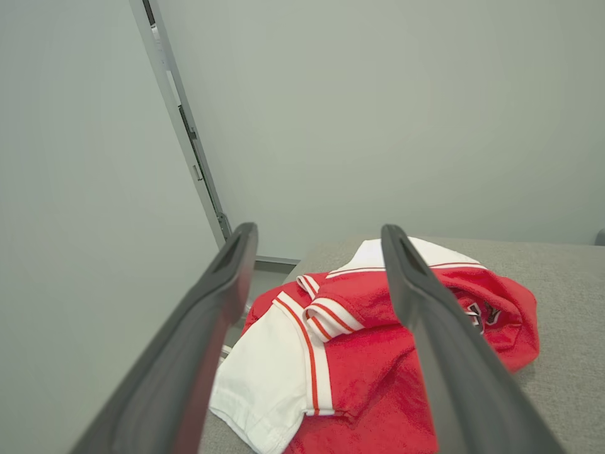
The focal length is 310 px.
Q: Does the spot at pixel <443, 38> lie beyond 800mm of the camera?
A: No
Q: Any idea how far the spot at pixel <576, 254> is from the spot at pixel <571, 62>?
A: The distance is about 360mm.
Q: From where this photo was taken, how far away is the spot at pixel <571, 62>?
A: Looks like 493mm.
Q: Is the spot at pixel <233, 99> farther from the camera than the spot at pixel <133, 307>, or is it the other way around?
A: The spot at pixel <233, 99> is the farther one.
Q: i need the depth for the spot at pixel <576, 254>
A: Approximately 371mm.
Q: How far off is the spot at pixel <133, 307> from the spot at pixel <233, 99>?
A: That's roughly 527mm.
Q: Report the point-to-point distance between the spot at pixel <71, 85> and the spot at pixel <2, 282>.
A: approx 291mm
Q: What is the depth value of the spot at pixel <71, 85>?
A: 437mm.
